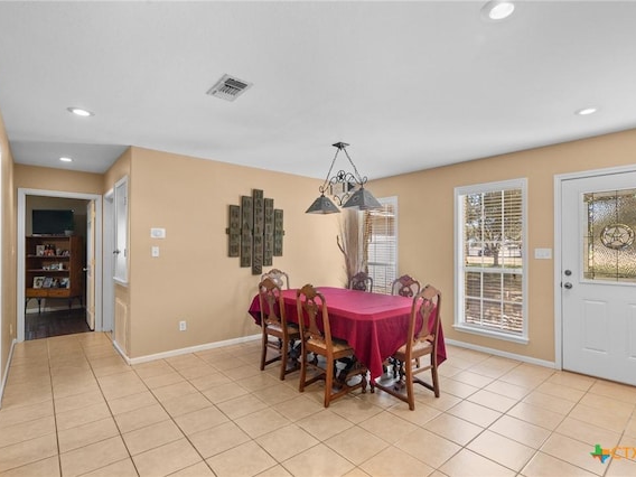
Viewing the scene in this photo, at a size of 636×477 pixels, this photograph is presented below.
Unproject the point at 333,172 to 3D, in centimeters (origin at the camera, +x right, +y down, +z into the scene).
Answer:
(24, -102, 539)

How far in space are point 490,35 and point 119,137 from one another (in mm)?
3527

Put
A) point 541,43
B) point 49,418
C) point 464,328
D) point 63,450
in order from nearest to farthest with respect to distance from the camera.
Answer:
point 541,43 → point 63,450 → point 49,418 → point 464,328

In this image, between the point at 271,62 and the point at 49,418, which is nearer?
the point at 271,62

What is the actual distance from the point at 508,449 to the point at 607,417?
1.09 metres

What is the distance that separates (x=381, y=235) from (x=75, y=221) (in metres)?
6.67

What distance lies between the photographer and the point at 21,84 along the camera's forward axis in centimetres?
252

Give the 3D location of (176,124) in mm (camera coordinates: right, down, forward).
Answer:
(-1326, -1069, 3300)

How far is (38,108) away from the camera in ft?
9.62

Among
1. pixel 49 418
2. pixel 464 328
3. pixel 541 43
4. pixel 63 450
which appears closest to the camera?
pixel 541 43

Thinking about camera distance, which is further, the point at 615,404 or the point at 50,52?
the point at 615,404

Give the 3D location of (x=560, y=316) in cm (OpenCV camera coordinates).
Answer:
(264, 85, 369)

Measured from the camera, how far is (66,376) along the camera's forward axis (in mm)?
3599

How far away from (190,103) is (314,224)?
3.20 metres

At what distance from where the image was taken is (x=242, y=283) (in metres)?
4.88

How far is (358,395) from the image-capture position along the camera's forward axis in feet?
10.2

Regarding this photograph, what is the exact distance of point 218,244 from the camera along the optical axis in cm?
466

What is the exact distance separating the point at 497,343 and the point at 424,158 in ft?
8.14

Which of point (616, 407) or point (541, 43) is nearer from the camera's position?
point (541, 43)

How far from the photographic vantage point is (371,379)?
2.96 m

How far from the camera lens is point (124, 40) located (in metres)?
1.96

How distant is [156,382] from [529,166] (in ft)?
15.2

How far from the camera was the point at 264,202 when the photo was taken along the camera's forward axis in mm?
5104
